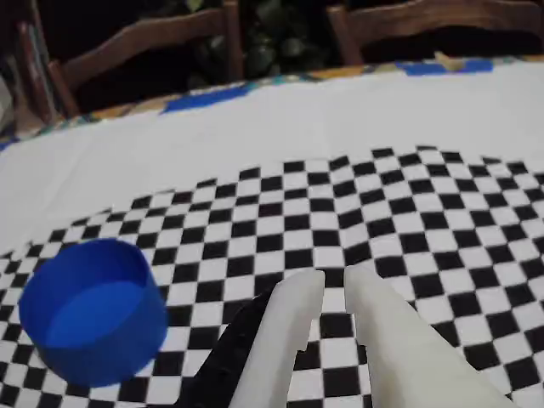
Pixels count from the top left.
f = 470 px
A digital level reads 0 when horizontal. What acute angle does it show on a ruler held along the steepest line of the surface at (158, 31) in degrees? 88
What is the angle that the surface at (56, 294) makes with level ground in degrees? 87
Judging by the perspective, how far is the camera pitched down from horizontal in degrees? 35
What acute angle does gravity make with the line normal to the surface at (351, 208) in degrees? 10
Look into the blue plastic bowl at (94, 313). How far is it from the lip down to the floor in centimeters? 4
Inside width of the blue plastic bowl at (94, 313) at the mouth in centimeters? 10
